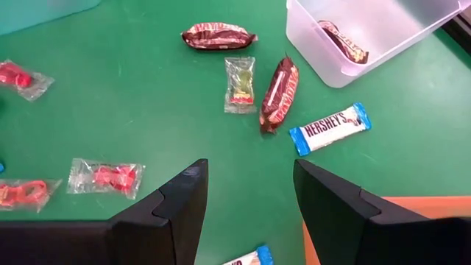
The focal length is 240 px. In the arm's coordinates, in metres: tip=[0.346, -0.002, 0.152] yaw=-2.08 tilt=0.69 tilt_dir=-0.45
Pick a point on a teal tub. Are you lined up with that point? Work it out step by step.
Teal tub: at (23, 13)
Spot straight below the gripper: (250, 196)
Offset right in the picture ≈ -0.284 m
Offset up in the picture ≈ 0.219 m
Picture right, in the arm's axes = (cos(yaw), sin(yaw)) = (cos(-2.08), sin(-2.08)) = (-0.487, -0.873)
Picture up, in the arm's axes = (-sin(yaw), cos(yaw)) = (0.873, -0.487)
Move = offset right × picture right + offset up × picture up = -0.284 × (-0.487, -0.873) + 0.219 × (0.873, -0.487) = (0.329, 0.141) m
Target = tip + move = (0.346, -0.002) + (0.329, 0.141) = (0.675, 0.139) m
Distance to move = √(0.329² + 0.141²) = 0.358 m
Lined up (within 0.02 m)? 0.358 ≥ 0.02, so no
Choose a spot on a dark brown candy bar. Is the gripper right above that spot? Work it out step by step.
Dark brown candy bar: at (278, 99)
Spot straight below the gripper: (250, 196)
Offset right in the picture ≈ 0.031 m
Offset up in the picture ≈ 0.100 m
Picture right, in the arm's axes = (cos(yaw), sin(yaw)) = (cos(-2.08), sin(-2.08)) = (-0.487, -0.873)
Picture up, in the arm's axes = (-sin(yaw), cos(yaw)) = (0.873, -0.487)
Move = offset right × picture right + offset up × picture up = 0.031 × (-0.487, -0.873) + 0.100 × (0.873, -0.487) = (0.072, -0.076) m
Target = tip + move = (0.346, -0.002) + (0.072, -0.076) = (0.418, -0.078) m
Distance to move = √(0.072² + (-0.076)²) = 0.105 m
Lined up (within 0.02 m)? 0.105 ≥ 0.02, so no
